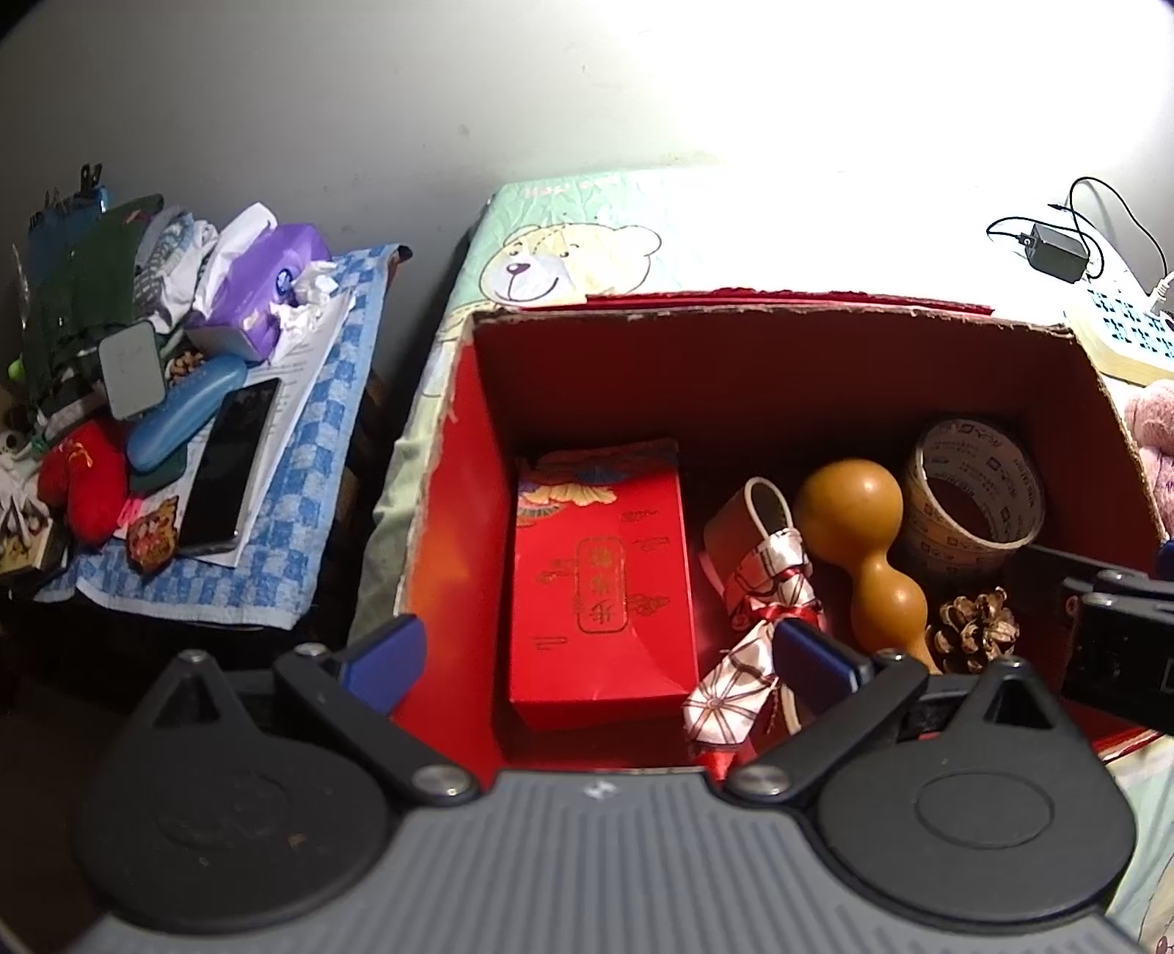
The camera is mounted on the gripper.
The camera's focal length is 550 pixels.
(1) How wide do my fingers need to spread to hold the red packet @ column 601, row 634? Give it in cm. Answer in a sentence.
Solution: The red packet @ column 601, row 634 has a width of 7.7 cm.
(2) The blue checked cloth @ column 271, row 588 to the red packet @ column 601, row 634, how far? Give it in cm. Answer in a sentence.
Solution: The distance separating the blue checked cloth @ column 271, row 588 and the red packet @ column 601, row 634 is roughly 24.5 cm.
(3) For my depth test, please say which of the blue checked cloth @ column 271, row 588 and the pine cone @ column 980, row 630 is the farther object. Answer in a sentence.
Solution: Checking the blue checked cloth @ column 271, row 588 against the pine cone @ column 980, row 630, the farther from the camera turns out to be the blue checked cloth.
